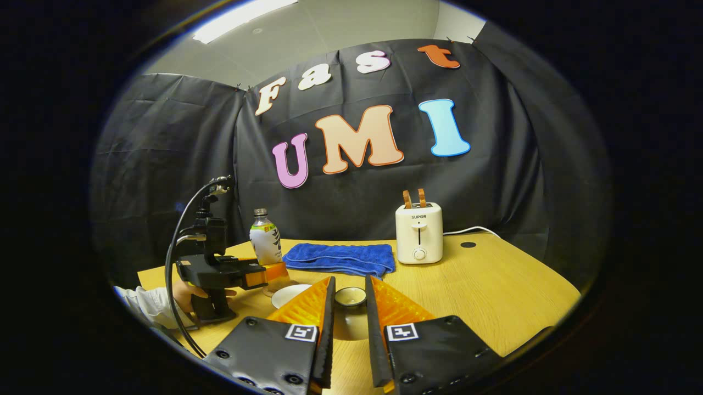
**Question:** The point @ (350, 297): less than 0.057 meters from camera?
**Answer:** no

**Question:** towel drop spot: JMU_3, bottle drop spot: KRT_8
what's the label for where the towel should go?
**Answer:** the towel should go to JMU_3.

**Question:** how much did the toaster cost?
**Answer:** can't tell from the photo

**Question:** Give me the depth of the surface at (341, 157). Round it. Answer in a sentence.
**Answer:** The surface at (341, 157) has a depth from the camera of 0.80 meters.

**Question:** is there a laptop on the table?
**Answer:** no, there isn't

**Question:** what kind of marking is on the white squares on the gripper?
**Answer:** a black blocky tag pattern

